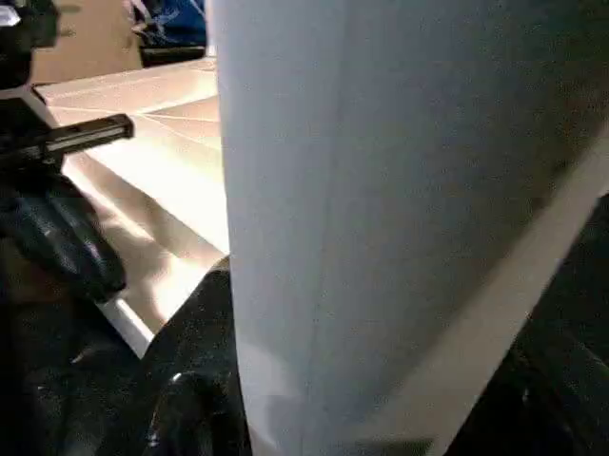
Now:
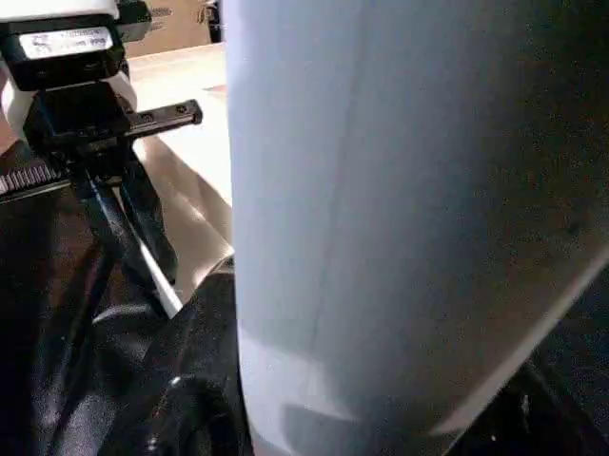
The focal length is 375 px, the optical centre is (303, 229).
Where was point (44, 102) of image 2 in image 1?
out of view
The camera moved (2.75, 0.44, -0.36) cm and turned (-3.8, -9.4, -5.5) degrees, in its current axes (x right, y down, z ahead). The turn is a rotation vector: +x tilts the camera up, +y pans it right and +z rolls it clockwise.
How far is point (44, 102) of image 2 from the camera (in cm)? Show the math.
Same point in image 1: out of view, so can't triangulate
Depth by eye ≈ 19.4 cm
